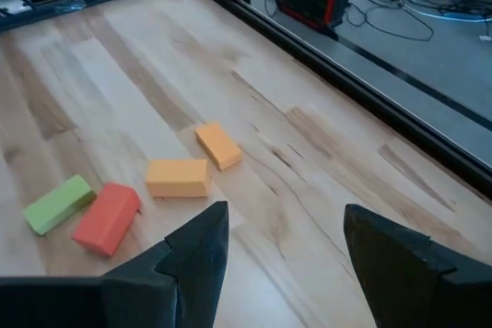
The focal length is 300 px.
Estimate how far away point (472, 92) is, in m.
1.842
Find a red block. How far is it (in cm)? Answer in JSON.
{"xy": [108, 217], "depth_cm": 27.1}
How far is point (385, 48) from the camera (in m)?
2.112
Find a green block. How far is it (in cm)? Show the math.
Pixel: (59, 203)
Edge pixels: (49, 190), (68, 217)
Apparent span = √((68 − 49)² + (217 − 190)²) = 33 px
Actual span ≈ 3.5 cm
Distance from the camera = focal length × actual span / apparent span = 300 × 3.5 / 33 = 31.8 cm
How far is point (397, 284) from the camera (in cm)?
7.3
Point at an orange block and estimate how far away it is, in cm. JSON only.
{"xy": [177, 177], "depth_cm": 29.9}
